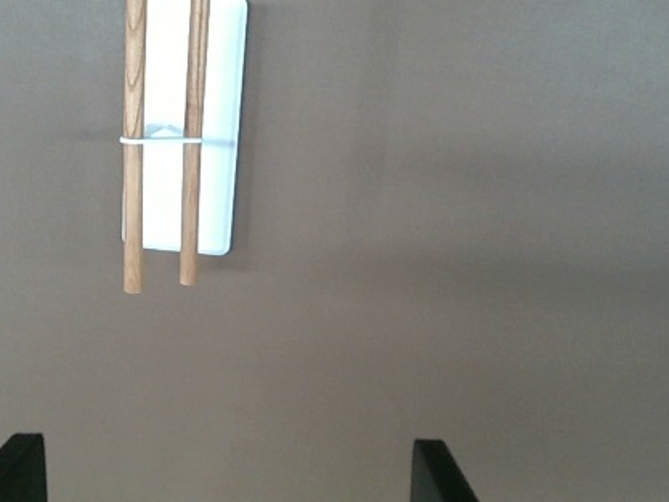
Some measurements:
In terms of distance to the camera, which is greater: pixel (637, 145) or the white-based wooden-rod rack @ (191, 125)?
=> Pixel (637, 145).
Find the depth of pixel (246, 190). (in inches)
=> Approximately 23.2in.
At what distance from the camera does pixel (605, 29) appear (inches)?
=> Approximately 22.2in.
what is distance between the white-based wooden-rod rack @ (191, 125) and pixel (446, 238)
(in inches)
=> Approximately 10.7in.
Is pixel (446, 238) nearer than 30in to the camera or not? Reply YES or NO.
=> YES.
How far is it from pixel (235, 121) over to pixel (605, 29) (inches)?
=> Approximately 13.2in.
